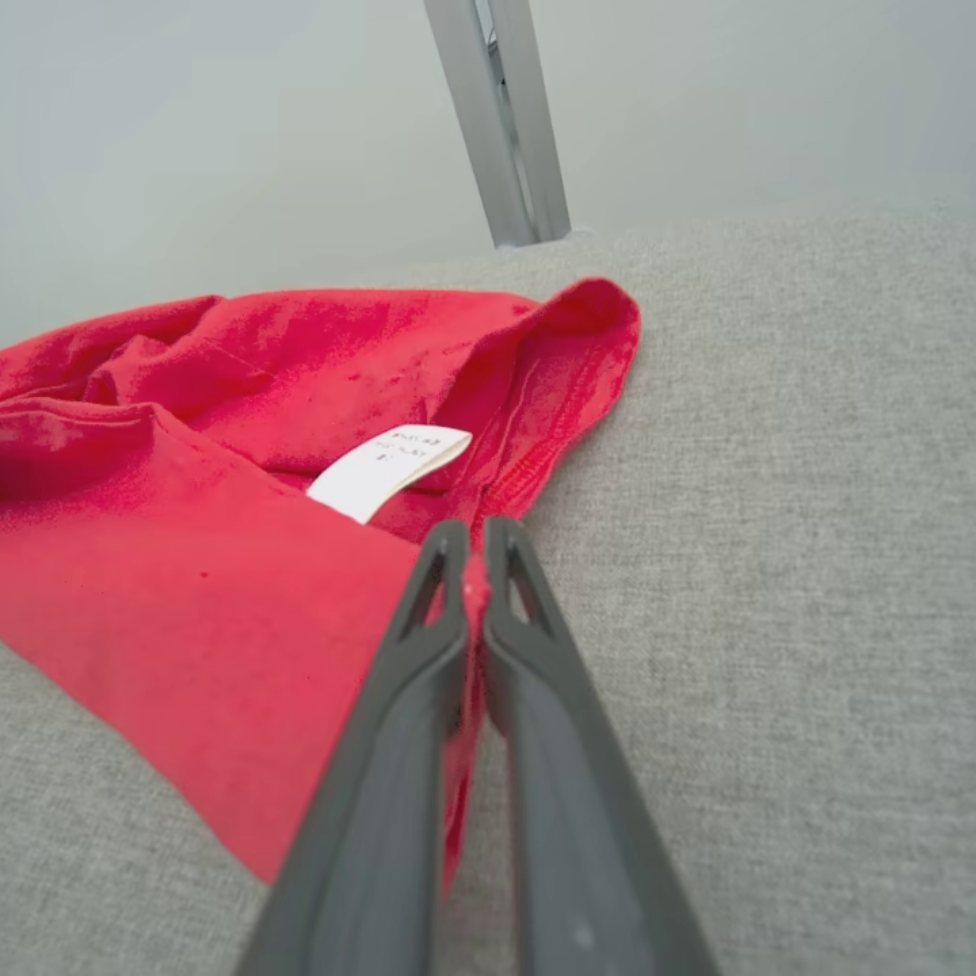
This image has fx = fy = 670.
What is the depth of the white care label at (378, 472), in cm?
16.6
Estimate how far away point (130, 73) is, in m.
0.62
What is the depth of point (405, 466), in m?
0.16
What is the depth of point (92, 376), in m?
0.26
